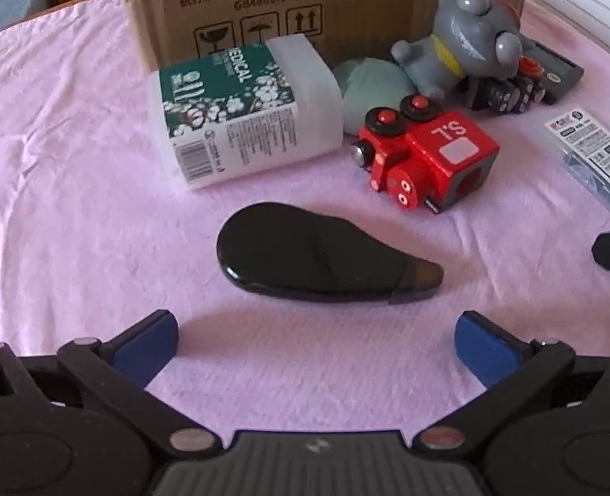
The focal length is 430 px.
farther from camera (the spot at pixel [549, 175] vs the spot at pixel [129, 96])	the spot at pixel [129, 96]
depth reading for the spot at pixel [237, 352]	15 centimeters
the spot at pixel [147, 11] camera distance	17 centimeters
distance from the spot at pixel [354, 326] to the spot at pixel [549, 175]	14 centimeters
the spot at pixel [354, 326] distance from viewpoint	16 centimeters
